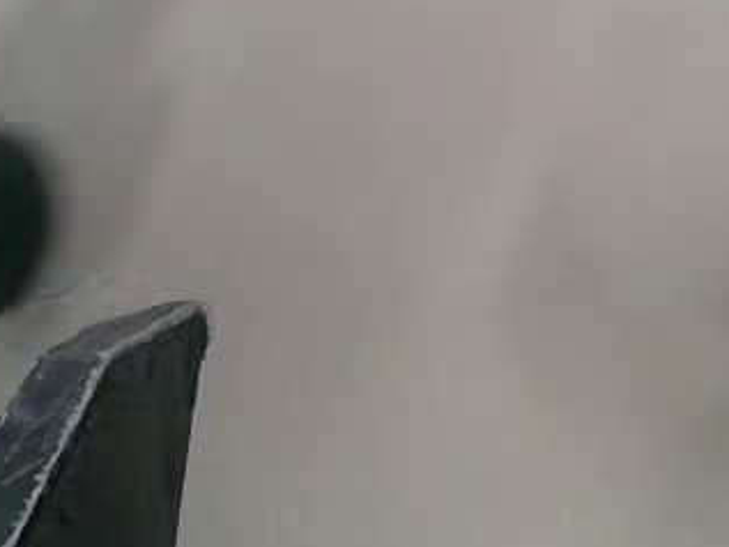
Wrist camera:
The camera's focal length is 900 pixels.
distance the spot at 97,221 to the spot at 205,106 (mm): 35
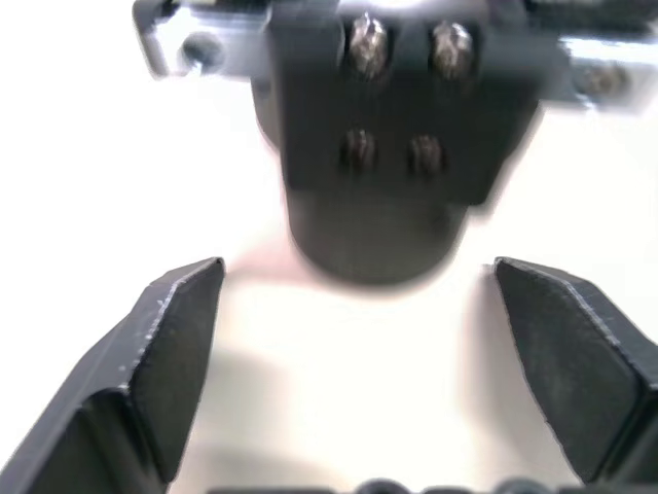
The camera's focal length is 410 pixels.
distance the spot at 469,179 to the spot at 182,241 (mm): 80
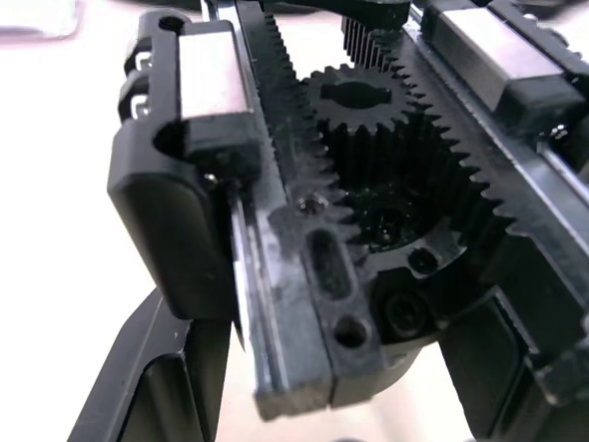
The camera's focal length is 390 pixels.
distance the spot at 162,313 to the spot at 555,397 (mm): 60
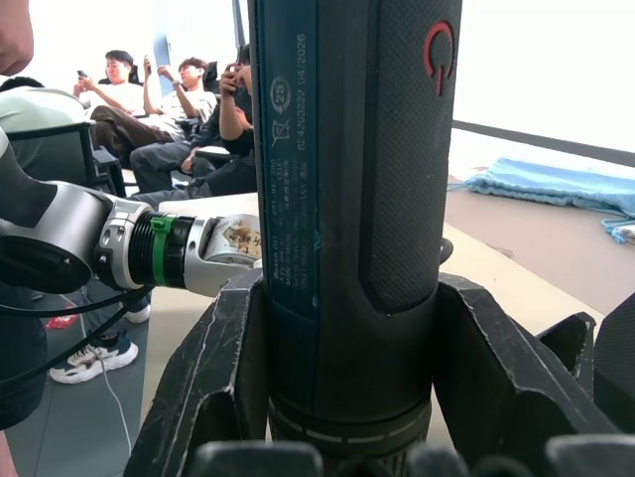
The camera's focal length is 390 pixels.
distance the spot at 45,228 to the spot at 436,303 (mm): 271
